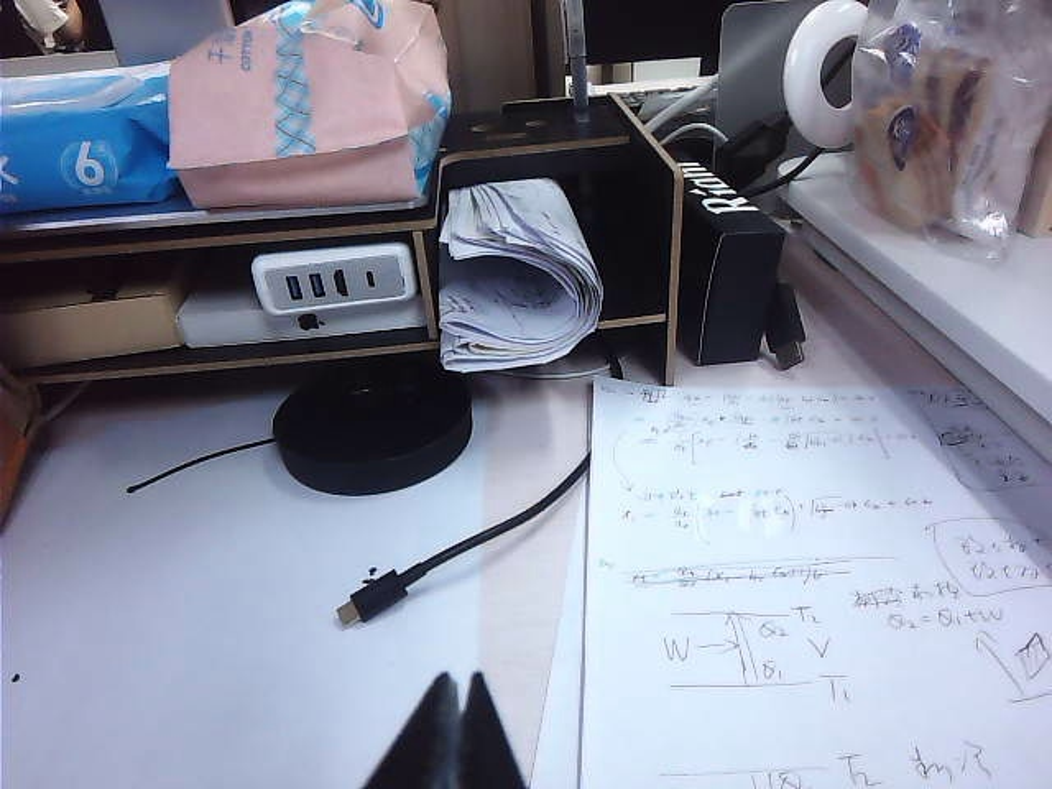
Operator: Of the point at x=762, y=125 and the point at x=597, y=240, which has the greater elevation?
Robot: It's the point at x=762, y=125.
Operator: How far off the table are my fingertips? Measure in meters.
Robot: The tips are 0.140 m up.
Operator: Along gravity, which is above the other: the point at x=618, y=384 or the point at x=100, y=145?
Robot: The point at x=100, y=145 is higher.
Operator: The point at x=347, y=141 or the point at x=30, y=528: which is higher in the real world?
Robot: The point at x=347, y=141 is higher.
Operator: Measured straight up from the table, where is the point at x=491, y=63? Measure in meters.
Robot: Its height is 0.141 m.
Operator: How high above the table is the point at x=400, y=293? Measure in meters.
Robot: Its height is 0.068 m.
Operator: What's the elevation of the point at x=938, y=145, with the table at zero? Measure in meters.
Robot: It's 0.110 m up.
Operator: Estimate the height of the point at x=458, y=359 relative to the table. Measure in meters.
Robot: It's 0.048 m up.
